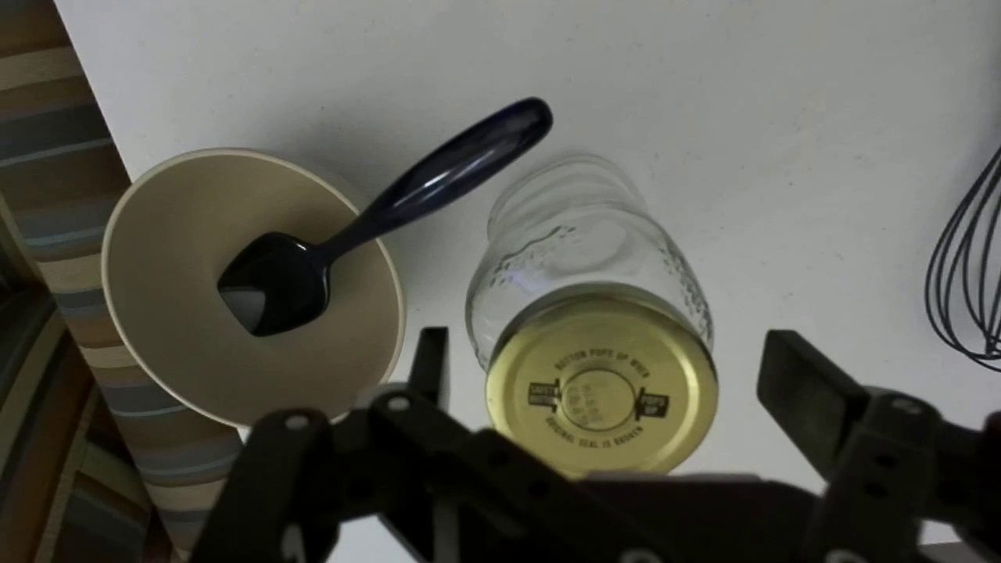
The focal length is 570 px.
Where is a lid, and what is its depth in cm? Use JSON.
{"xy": [603, 389], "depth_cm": 15.7}
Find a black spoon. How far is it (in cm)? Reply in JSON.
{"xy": [276, 276], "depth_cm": 30.1}
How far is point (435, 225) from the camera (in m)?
0.32
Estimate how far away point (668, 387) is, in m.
0.15
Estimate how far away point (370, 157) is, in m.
0.31
